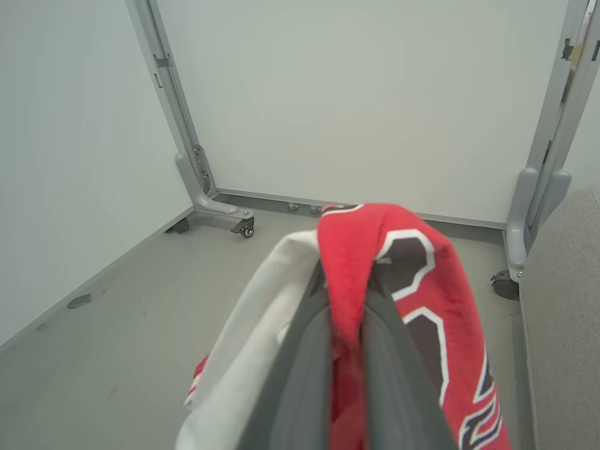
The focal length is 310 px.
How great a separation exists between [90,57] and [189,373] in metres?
0.702

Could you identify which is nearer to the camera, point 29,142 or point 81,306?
point 29,142

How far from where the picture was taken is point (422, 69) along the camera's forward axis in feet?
2.119

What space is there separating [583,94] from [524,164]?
171mm

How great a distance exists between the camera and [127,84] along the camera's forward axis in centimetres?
78.0

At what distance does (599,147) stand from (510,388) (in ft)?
1.726

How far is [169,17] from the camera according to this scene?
84.6 centimetres

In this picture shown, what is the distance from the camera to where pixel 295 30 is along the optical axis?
28.44 inches

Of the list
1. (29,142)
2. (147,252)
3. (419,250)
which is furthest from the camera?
(147,252)

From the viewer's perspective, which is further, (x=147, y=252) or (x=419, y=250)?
(x=147, y=252)

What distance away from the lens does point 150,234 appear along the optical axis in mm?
910

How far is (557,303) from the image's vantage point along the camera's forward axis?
0.349 metres

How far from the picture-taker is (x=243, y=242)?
0.972m

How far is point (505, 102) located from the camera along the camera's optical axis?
23.81 inches

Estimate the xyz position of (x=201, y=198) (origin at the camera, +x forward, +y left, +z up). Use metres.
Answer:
(1.002, 0.306, 0.082)

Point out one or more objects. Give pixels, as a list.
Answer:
- jersey (374, 262)

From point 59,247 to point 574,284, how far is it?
0.937 m

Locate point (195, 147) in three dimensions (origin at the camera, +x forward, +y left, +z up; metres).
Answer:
(1.044, 0.337, 0.252)
